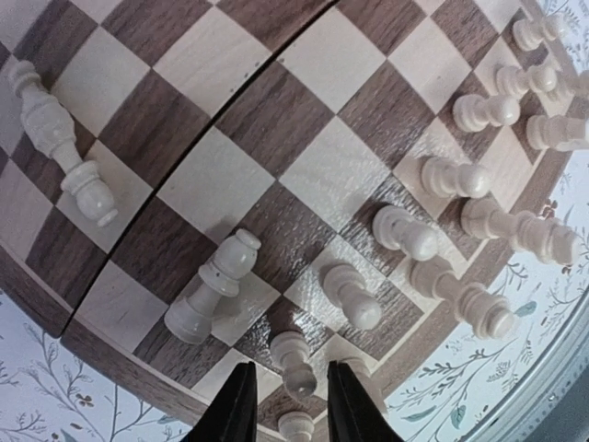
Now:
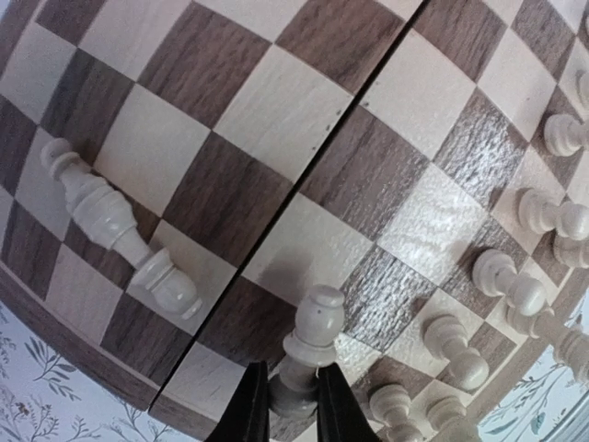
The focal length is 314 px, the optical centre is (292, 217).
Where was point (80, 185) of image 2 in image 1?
[37, 98]
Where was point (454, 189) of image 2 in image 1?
[356, 142]
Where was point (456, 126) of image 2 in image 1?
[363, 89]
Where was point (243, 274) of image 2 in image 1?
[158, 195]
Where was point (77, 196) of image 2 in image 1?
[32, 106]
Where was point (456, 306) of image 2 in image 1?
[357, 257]
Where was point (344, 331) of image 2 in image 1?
[244, 263]
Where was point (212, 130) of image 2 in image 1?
[151, 68]
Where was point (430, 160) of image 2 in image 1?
[334, 114]
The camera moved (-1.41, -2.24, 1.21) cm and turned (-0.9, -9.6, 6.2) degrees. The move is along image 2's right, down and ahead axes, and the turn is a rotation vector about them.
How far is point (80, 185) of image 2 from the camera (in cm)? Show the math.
Match in image 1: (37, 98)
Lens distortion: too large to triangulate
Depth by eye ~ 7.5 cm
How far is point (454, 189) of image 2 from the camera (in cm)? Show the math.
Match in image 1: (356, 142)
Lens distortion: too large to triangulate
Depth by eye ~ 9.0 cm
